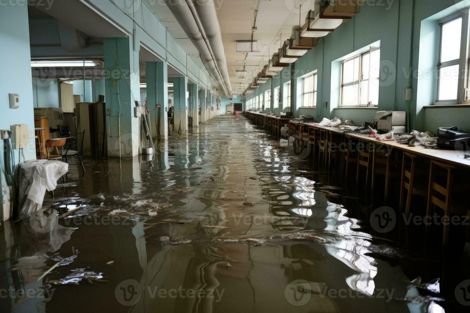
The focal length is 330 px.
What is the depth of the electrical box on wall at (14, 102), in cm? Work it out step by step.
Edge pixels: (14, 93), (14, 109)
Actual size ≈ 15.7 cm
Apparent size = 109 − 93 = 16 px
Depth = focal length × actual size ÷ apparent size = 330 × 15.7 ÷ 16 = 323.8 cm
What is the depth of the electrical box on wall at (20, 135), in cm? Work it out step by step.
Edge pixels: (19, 124), (19, 148)
Actual size ≈ 25.5 cm
Apparent size = 148 − 124 = 24 px
Depth = focal length × actual size ÷ apparent size = 330 × 25.5 ÷ 24 = 350.6 cm
